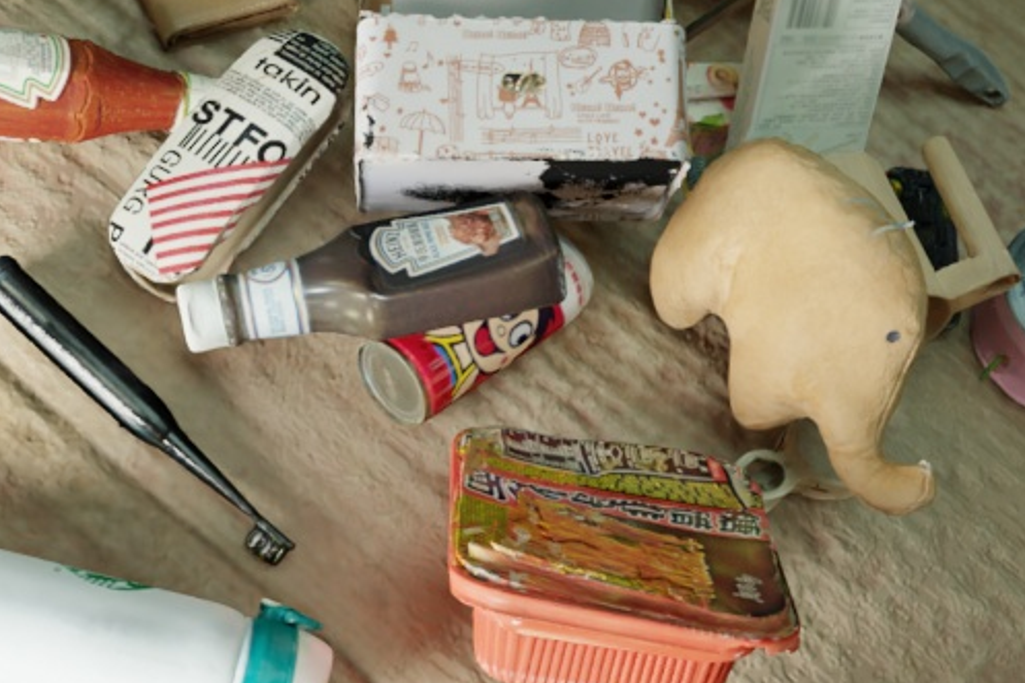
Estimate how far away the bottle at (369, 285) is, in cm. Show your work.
Edge pixels: (179, 316), (562, 246)
True size ≈ 20.1 cm
Size in the image = √((562 - 179)² + (316 - 246)²) = 389 px
Focal length ≈ 1890 px
Distance = focal length · true size / size in the image = 1890 · 20.1 / 389 = 97.7 cm
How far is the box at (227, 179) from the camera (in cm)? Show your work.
Edge pixels: (317, 35), (141, 287)
True size ≈ 16.5 cm
Size in the image = √((317 - 141)² + (287 - 35)²) = 307 px
Distance = focal length · true size / size in the image = 1890 · 16.5 / 307 = 101.6 cm
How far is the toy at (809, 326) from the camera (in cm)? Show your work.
Edge pixels: (726, 153), (925, 504)
True size ≈ 21.6 cm
Size in the image = √((925 - 726)² + (504 - 153)²) = 403 px
Distance = focal length · true size / size in the image = 1890 · 21.6 / 403 = 101.3 cm
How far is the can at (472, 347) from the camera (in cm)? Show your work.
Edge pixels: (370, 397), (592, 277)
True size ≈ 13.6 cm
Size in the image = √((592 - 370)² + (397 - 277)²) = 252 px
Distance = focal length · true size / size in the image = 1890 · 13.6 / 252 = 102.0 cm
